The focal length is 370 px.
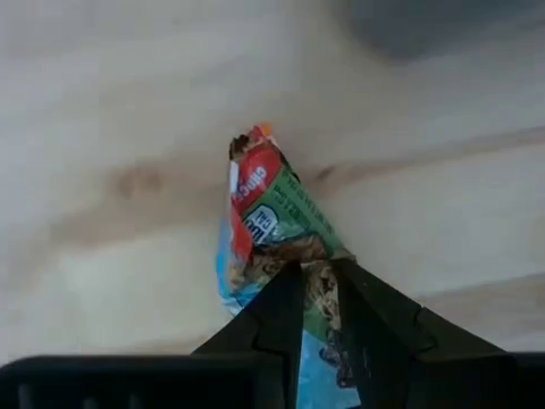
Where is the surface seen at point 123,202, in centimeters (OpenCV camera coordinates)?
(-4.7, 0.0, 11.7)

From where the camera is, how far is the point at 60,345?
0.129m

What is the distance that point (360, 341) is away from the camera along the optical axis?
8.3cm

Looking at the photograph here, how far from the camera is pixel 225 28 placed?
0.107 m

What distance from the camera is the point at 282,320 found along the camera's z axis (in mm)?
69

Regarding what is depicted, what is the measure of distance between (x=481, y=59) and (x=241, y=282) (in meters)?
0.096

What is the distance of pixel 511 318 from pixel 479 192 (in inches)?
1.81

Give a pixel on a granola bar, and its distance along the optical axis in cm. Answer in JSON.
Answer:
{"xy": [269, 222], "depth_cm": 9.9}

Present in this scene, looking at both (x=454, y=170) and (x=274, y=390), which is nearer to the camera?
(x=274, y=390)

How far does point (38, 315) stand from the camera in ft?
0.417

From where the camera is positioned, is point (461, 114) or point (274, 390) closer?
point (274, 390)

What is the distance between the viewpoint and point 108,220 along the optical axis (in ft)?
0.389

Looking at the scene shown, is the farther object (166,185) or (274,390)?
(166,185)

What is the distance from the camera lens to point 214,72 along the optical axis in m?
0.109

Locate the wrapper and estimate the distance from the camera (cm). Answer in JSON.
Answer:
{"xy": [315, 284], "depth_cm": 9.9}

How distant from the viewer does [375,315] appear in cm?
7.3

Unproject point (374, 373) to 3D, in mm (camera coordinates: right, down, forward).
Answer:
(21, 35, 76)

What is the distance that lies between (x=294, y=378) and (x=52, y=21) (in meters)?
0.116

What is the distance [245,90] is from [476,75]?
2.73 inches
